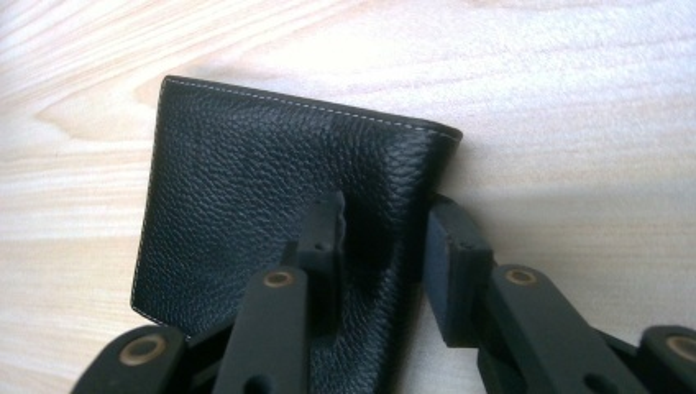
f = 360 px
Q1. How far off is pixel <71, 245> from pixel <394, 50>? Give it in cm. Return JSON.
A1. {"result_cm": 21.3}

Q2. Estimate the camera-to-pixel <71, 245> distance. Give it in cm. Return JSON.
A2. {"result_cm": 20.7}

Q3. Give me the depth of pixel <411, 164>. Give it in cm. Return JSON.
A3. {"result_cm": 8.4}

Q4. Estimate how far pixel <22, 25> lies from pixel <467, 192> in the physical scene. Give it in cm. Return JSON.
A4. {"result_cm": 25.8}

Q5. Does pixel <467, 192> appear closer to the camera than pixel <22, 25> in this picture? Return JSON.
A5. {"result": true}

